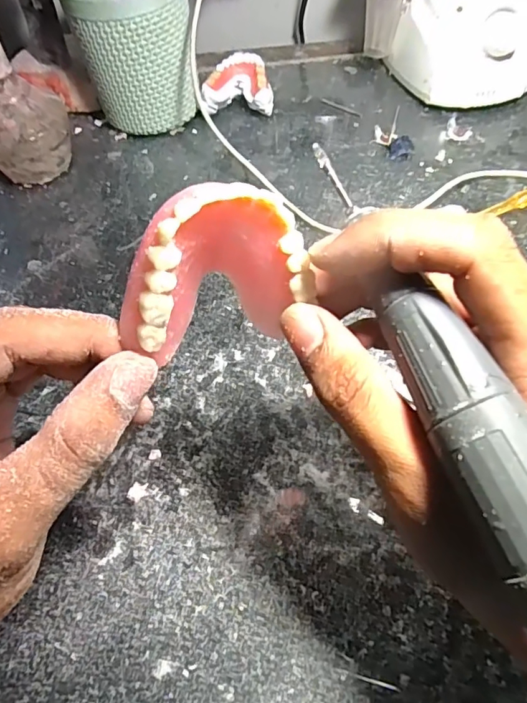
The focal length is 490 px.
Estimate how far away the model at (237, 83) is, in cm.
44.0
